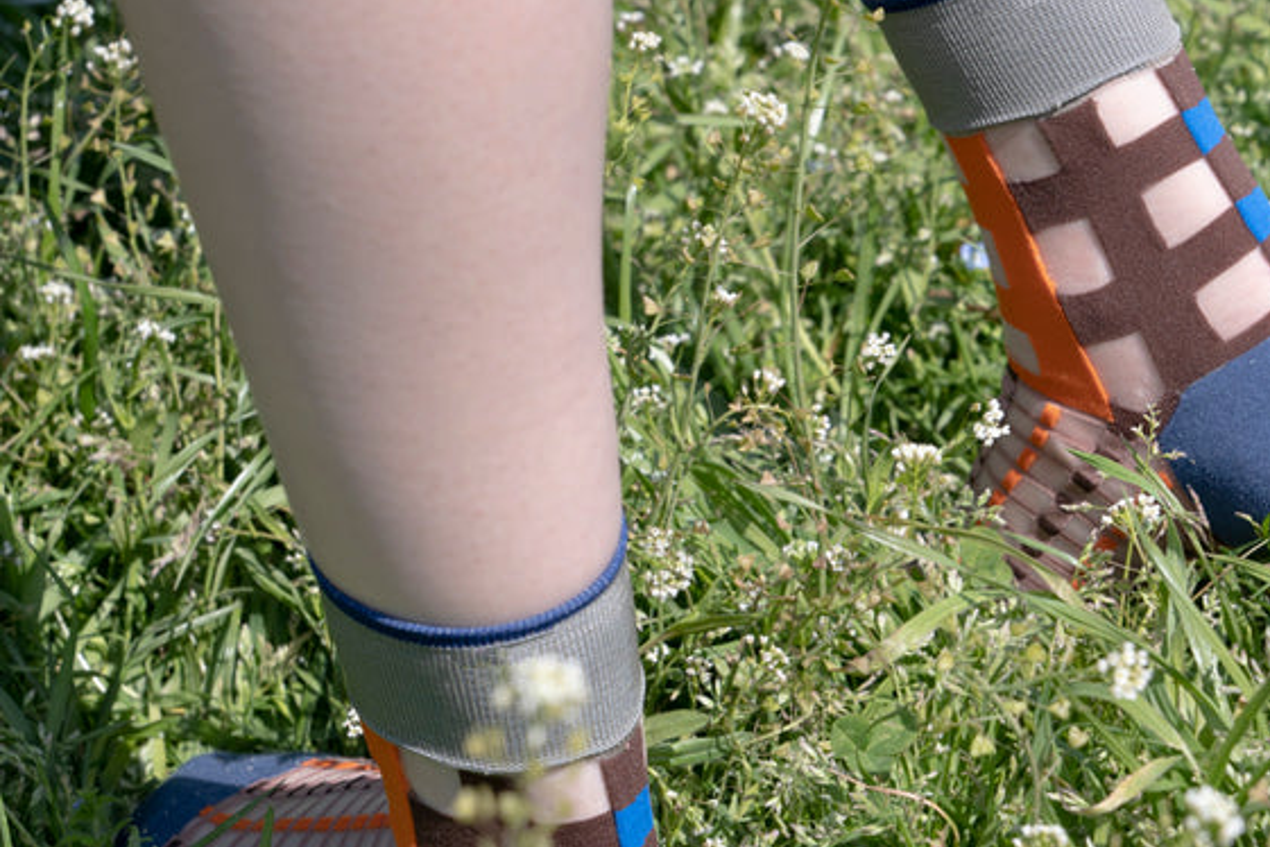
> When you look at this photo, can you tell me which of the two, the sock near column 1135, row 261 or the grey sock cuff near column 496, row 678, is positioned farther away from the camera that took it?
I think the sock.
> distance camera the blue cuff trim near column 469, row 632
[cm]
Its depth is about 71.4 cm.
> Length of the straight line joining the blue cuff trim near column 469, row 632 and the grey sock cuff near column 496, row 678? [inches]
About 0.6 in apart.
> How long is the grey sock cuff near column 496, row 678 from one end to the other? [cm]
7.6 cm or so.
